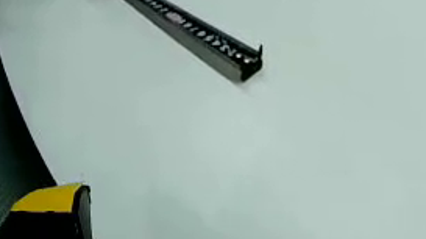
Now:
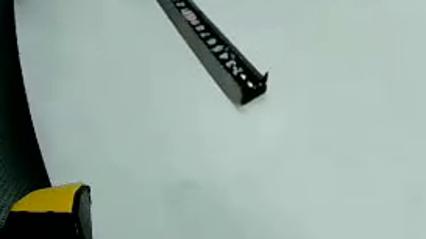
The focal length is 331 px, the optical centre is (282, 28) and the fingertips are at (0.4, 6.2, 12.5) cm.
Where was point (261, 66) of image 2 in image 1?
[253, 44]
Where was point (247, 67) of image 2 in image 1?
[241, 47]
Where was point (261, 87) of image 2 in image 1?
[257, 61]
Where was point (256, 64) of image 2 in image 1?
[249, 43]
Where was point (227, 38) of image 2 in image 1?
[215, 28]
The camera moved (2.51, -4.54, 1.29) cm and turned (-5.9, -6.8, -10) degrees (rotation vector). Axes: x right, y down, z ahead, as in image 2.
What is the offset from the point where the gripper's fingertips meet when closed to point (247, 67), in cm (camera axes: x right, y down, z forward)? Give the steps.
Same point in image 1: (241, 47)
Lens distortion: small
Without the rotation = (241, 47) rotated by (5.9, 6.8, 10) degrees = (281, 9)
Parallax in y = 9 - 67 = -58 px
Pixels from centre = 9 - 28 = -19 px
Depth = (focal length · move down - pixels from centre · move ahead) / parallax = (331 · (-4.54) - (-19) · 1.29) / (-58) = (-1502.74 - (-24.51)) / (-58) = -1478.23 / (-58) = 25.5 cm
Right of the camera = (x - centre x) · depth / focal length = (247 - 282) · 25.5 / 331 = -2.7 cm
Down from the camera = (y - centre y) · depth / focal length = (67 - 28) · 25.5 / 331 = 3.0 cm
Offset = (right, down, depth) - fingertips = (-2.7, 3.0, 25.5) - (0.4, 6.2, 12.5) = (-3.1, -3.2, 13.0) cm
Is that point where the fingertips would close? no
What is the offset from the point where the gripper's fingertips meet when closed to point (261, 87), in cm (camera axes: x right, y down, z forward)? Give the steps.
Same point in image 1: (257, 61)
Lens distortion: small
Without the rotation = (257, 61) rotated by (5.9, 6.8, 10) degrees = (294, 26)
Parallax in y = 26 - 87 = -61 px
Pixels from centre = 26 - 28 = -2 px
Depth = (focal length · move down - pixels from centre · move ahead) / parallax = (331 · (-4.54) - (-2) · 1.29) / (-61) = (-1502.74 - (-2.58)) / (-61) = -1500.16 / (-61) = 24.6 cm
Right of the camera = (x - centre x) · depth / focal length = (261 - 282) · 24.6 / 331 = -1.6 cm
Down from the camera = (y - centre y) · depth / focal length = (87 - 28) · 24.6 / 331 = 4.4 cm
Offset = (right, down, depth) - fingertips = (-1.6, 4.4, 24.6) - (0.4, 6.2, 12.5) = (-2.0, -1.8, 12.1) cm
Is that point where the fingertips would close? no
